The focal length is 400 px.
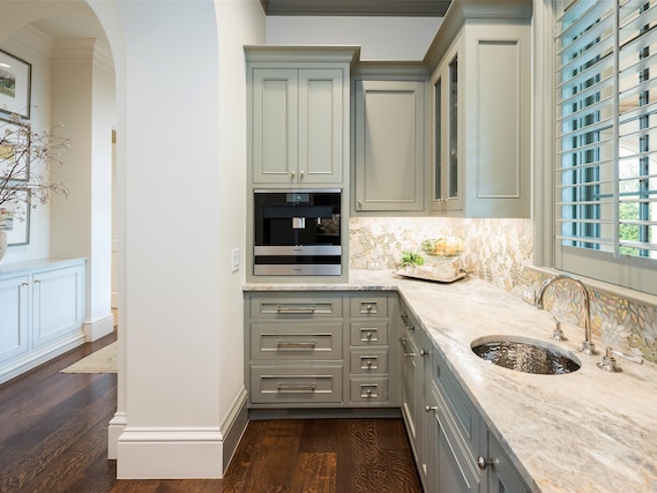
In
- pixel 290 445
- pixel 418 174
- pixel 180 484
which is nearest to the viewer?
pixel 180 484

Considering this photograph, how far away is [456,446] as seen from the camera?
4.12 feet

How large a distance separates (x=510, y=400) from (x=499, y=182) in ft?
4.86

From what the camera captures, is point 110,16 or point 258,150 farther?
point 258,150

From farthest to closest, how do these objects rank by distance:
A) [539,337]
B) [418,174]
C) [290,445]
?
[418,174]
[290,445]
[539,337]

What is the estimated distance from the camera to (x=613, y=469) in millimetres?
717

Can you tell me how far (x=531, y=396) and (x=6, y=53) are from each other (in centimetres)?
490

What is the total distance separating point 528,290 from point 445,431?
1.07 meters

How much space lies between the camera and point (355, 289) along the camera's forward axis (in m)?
2.59

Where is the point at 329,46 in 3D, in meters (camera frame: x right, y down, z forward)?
(0.01, -1.29, 2.57)

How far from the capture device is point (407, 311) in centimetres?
233

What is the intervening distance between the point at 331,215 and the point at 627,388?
1.89 meters

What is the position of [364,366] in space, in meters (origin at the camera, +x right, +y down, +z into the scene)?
(0.24, 0.80, 2.63)

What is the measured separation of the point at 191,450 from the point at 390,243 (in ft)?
6.76

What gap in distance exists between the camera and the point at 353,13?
10.7 feet

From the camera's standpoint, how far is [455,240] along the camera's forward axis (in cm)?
278

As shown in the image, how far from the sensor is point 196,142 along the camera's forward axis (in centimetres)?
206

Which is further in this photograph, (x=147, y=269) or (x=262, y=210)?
(x=262, y=210)

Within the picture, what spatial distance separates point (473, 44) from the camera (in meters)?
2.17

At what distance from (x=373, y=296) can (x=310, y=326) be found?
462 millimetres

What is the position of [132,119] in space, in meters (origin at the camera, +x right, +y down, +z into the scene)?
(-1.00, -0.65, 2.06)

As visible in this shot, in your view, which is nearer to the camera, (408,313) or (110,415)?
(408,313)

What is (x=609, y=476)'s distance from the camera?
2.28 ft
